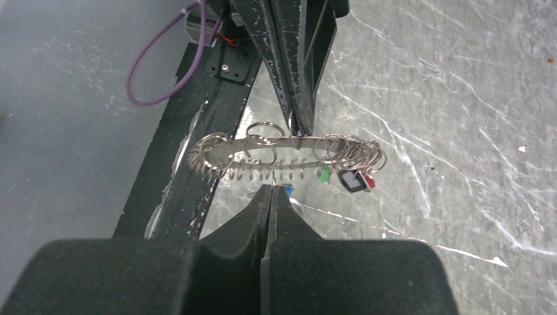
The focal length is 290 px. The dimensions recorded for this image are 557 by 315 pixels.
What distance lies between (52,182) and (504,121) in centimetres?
71.1

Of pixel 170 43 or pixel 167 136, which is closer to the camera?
pixel 167 136

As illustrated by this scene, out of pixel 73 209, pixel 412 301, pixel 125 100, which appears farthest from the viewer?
pixel 125 100

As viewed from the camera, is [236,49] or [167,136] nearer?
[167,136]

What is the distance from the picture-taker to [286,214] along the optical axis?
0.328 ft

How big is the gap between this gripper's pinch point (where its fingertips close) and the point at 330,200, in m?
0.287

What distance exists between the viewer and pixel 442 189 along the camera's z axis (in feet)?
1.393

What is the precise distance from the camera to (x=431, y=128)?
0.447 m

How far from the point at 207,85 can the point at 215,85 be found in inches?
0.46

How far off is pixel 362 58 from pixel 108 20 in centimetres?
44.7

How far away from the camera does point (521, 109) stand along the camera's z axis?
1.486ft

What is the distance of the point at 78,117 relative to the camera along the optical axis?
453 millimetres

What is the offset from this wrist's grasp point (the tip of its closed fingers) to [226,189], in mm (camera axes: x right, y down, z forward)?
(-80, 31, 279)

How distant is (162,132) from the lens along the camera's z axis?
17.48 inches

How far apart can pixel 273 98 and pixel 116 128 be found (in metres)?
0.253

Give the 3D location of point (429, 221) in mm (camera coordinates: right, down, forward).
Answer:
(214, 96, 414)

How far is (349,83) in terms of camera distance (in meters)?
0.466

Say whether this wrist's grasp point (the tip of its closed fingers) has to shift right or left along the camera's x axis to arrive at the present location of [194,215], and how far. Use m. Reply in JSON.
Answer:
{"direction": "left", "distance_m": 0.125}

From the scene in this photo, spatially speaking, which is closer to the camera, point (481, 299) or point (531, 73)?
point (481, 299)

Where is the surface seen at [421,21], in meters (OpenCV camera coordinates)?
(0.240, -0.234, 0.492)

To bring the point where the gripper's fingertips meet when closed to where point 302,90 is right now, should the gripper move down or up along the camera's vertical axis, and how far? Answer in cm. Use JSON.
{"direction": "up", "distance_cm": 5.3}

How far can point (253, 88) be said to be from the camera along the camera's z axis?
18.36 inches

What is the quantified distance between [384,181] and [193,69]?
31.9 cm

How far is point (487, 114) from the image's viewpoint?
1.482 ft

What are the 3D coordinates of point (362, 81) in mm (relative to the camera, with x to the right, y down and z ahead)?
(129, -122, 467)

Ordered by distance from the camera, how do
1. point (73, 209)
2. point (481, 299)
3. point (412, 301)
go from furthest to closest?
point (73, 209) → point (481, 299) → point (412, 301)

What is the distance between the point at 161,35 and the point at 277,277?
546 millimetres
